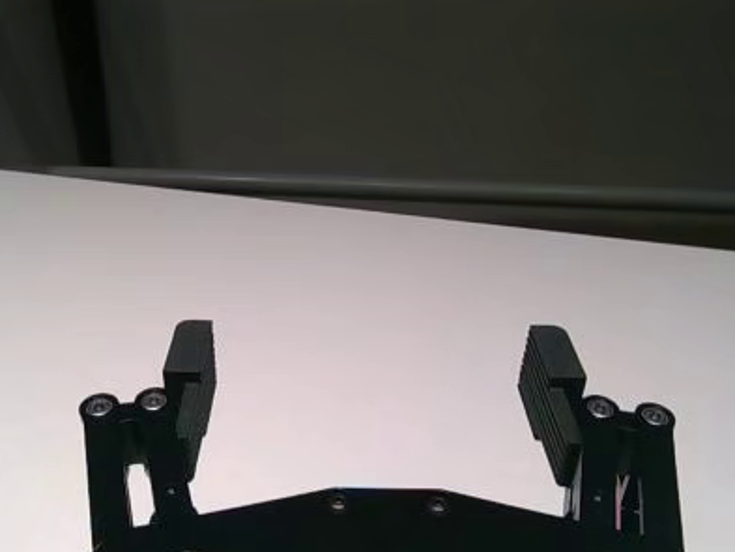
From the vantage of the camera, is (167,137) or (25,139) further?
(167,137)

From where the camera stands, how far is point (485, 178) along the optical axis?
98.3 centimetres

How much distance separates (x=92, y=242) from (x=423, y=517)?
1.203 ft

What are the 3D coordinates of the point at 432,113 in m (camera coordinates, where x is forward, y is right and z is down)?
(0.935, 0.082, -0.207)

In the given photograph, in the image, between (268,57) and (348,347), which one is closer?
(348,347)

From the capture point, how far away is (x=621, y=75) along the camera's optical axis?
89.5cm

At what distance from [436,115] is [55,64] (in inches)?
19.74

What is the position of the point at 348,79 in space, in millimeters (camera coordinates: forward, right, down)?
(916, -24, -246)

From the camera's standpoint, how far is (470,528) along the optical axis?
0.114 m

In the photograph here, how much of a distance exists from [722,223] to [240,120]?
612mm

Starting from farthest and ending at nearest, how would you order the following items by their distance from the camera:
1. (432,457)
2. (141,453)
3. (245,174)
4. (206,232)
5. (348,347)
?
1. (245,174)
2. (206,232)
3. (348,347)
4. (432,457)
5. (141,453)

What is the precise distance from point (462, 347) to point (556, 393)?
20.1 cm

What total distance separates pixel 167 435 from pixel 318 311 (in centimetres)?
24.1

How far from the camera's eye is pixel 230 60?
35.82 inches

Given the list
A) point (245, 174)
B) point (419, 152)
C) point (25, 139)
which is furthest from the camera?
point (419, 152)

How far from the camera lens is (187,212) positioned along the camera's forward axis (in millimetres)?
468

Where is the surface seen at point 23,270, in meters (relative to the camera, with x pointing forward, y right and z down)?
(0.407, -0.196, -0.003)

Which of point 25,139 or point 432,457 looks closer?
point 432,457

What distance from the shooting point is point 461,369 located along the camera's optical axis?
34.6 cm

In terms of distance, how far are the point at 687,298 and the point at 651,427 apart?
0.279 metres

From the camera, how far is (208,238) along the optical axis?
441mm

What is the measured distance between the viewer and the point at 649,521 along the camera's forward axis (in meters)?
0.132

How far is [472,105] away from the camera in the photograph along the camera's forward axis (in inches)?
36.52
